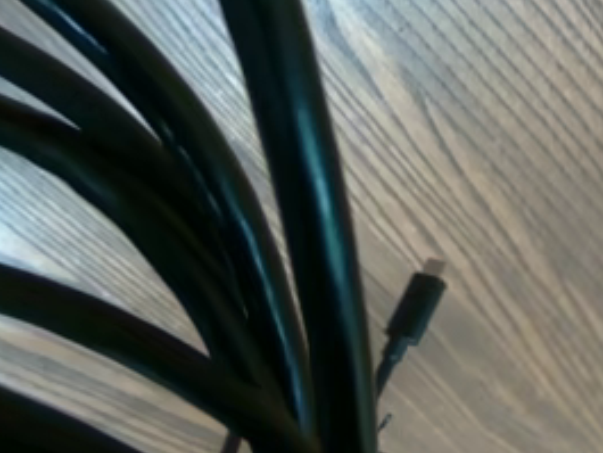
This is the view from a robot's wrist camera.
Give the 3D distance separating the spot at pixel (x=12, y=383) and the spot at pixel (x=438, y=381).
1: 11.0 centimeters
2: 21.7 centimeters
2
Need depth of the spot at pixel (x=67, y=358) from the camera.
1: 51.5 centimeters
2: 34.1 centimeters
2
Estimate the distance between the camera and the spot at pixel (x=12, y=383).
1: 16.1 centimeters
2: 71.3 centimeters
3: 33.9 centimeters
3
